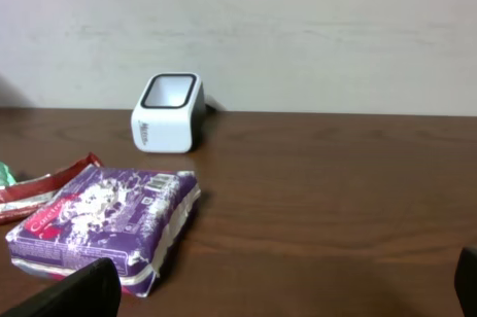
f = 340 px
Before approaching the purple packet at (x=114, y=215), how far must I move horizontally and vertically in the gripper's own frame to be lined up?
left by 5.6 inches, down by 3.4 inches
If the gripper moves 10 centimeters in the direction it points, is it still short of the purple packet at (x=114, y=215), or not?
yes
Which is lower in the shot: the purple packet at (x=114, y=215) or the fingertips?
the fingertips
